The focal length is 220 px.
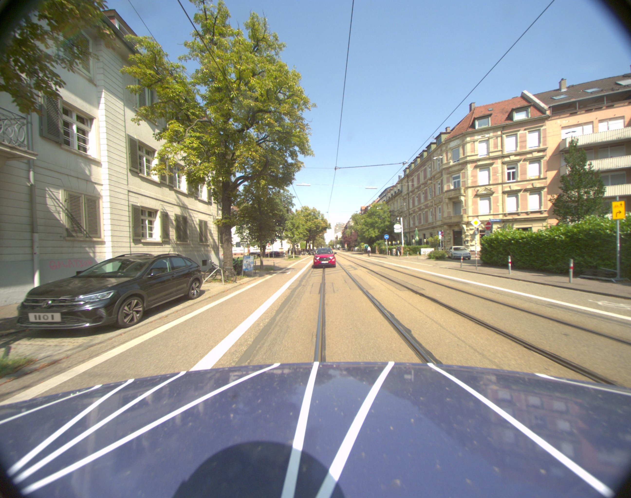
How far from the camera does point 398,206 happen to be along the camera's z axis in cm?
5045

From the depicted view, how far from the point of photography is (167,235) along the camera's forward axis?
12750mm

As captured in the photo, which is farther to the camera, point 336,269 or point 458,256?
point 458,256

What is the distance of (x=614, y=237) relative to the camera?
8112 millimetres

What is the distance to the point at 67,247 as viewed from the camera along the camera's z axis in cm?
809

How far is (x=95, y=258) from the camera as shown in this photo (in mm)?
9054

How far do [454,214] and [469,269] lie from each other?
17734 mm

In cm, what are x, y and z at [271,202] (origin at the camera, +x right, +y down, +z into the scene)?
(-349, -379, 1705)

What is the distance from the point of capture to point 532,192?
1007 inches

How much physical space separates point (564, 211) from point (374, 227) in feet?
96.1

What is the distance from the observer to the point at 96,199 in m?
9.17

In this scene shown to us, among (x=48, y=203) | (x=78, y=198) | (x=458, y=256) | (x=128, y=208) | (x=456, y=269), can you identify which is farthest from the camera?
(x=458, y=256)

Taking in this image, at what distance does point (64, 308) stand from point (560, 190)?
3311cm

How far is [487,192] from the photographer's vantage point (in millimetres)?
27179

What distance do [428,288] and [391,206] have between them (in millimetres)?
51561

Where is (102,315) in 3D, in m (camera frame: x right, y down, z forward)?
(-4.05, 1.21, 4.18)

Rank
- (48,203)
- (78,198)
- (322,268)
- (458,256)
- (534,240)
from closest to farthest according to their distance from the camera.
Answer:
(48,203), (78,198), (534,240), (322,268), (458,256)

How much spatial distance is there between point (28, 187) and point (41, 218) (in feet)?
3.29

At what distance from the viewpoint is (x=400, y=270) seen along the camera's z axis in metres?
15.9

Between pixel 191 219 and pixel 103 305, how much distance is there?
1228 centimetres

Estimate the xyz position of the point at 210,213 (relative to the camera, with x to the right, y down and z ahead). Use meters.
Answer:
(-8.56, -3.05, 17.83)

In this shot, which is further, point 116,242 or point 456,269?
point 456,269

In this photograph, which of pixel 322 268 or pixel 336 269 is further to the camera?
pixel 322 268
